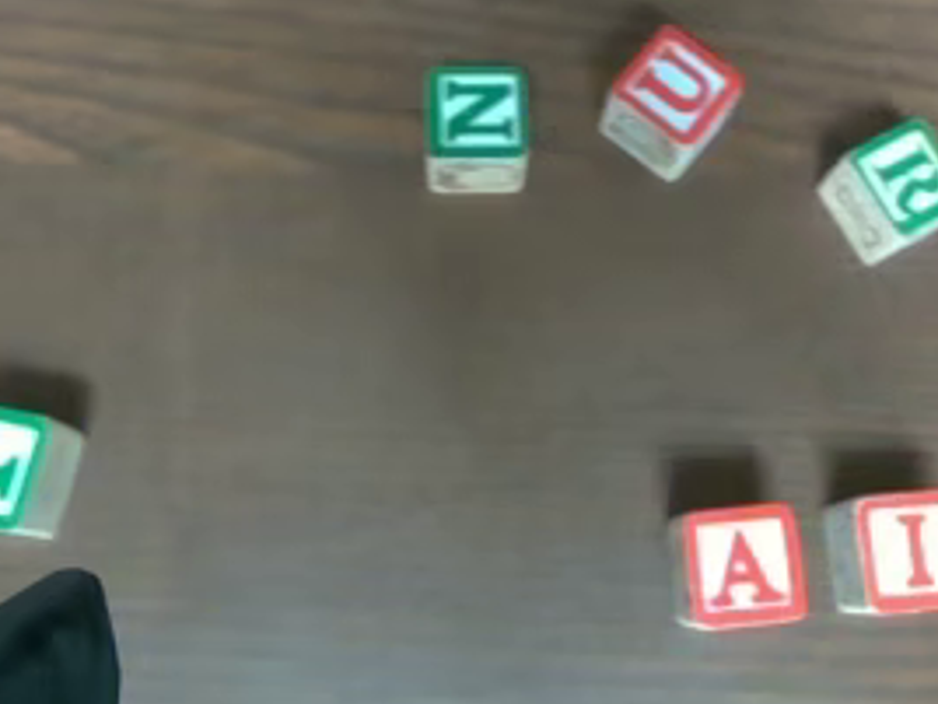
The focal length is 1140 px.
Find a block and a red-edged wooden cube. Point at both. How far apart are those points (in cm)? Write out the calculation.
Block: at (1, 460), depth ≈ 29.3 cm
Red-edged wooden cube: at (740, 551), depth ≈ 30.3 cm
Difference across the image ≈ 19.4 cm
Depth difference = 30.3 − 29.3 = 1.0 cm
Total distance = √(difference across the image² + depth difference²) = √(19.4² + 1.0²) = 19.4 cm
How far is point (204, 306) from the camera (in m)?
0.340
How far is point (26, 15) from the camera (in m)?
0.363
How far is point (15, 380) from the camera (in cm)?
32.9
